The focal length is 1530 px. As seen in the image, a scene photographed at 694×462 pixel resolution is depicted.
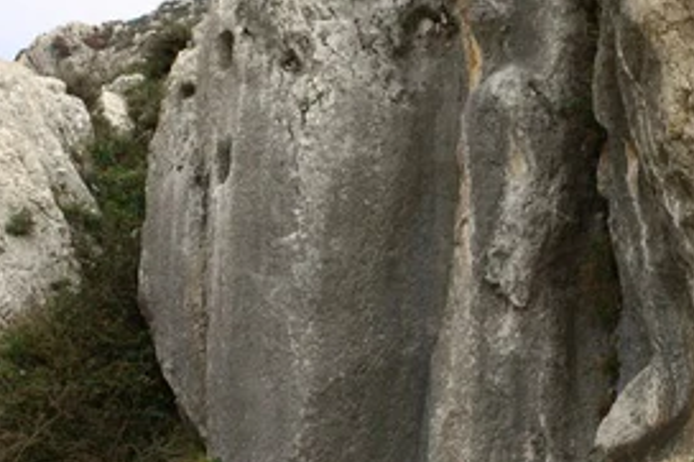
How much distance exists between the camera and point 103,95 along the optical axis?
714 inches

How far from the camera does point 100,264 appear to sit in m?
15.0

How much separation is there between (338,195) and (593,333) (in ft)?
7.41

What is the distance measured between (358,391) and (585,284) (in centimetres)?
196

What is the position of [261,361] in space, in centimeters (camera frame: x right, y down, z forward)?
(-65, 100, 1193)

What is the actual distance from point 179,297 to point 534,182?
388 cm

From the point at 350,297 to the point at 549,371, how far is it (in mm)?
1707

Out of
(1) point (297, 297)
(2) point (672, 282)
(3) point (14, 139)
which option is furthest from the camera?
(3) point (14, 139)

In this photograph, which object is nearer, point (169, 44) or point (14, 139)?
point (14, 139)

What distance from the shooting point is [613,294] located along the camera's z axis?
10.9 metres

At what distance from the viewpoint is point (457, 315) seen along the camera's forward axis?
1151cm

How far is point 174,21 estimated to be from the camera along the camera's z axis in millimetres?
22804

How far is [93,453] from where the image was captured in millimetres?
13955

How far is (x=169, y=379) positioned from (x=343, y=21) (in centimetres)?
354

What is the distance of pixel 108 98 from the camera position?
17987 millimetres

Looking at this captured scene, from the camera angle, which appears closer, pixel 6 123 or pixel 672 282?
pixel 672 282

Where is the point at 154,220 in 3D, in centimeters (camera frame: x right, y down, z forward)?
(-173, -9, 1411)

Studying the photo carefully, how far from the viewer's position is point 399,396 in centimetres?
1183

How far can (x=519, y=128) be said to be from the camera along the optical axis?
11.0 meters

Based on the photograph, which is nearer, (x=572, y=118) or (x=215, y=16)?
(x=572, y=118)

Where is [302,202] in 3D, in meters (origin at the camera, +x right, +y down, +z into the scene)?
(-0.34, -0.22, 11.86)

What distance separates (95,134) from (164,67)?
2367 mm

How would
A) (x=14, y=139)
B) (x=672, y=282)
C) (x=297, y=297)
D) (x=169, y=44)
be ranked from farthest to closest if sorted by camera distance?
1. (x=169, y=44)
2. (x=14, y=139)
3. (x=297, y=297)
4. (x=672, y=282)
